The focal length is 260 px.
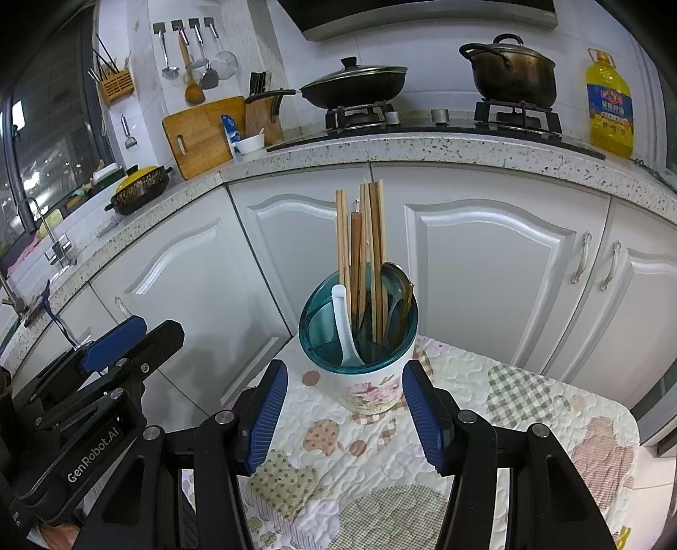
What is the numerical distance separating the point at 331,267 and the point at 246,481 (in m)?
0.524

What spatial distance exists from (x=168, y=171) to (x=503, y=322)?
3.995 feet

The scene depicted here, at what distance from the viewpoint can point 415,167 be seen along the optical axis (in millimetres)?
387

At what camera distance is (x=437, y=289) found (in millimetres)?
538

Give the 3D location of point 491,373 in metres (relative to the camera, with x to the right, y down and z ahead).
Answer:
(0.198, 0.097, 0.294)

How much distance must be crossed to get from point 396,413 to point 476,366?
125 mm

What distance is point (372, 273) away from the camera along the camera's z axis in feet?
0.917

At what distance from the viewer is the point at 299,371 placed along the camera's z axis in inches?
14.52

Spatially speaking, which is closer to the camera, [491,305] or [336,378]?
[336,378]

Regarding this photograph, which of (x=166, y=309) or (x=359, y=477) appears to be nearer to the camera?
(x=359, y=477)

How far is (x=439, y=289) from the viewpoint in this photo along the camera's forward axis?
534mm

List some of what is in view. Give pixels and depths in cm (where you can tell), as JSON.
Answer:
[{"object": "black lidded wok", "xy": [353, 87], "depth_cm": 49.6}, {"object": "speckled stone counter", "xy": [423, 148], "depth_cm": 33.8}, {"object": "cylindrical utensil holder", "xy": [369, 358]}, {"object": "dull metal spoon", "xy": [394, 288], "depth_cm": 26.5}, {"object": "tarnished round stockpot", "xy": [514, 74]}, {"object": "smooth white plastic spoon", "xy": [345, 326], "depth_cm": 24.8}]

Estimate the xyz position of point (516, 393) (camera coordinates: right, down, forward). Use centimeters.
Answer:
(22.2, 11.8, 26.1)

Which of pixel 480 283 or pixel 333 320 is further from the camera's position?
pixel 480 283

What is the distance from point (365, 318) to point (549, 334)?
45.5 cm

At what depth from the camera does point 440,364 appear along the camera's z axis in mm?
326

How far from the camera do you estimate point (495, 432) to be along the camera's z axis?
6.6 cm

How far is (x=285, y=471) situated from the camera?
0.253m
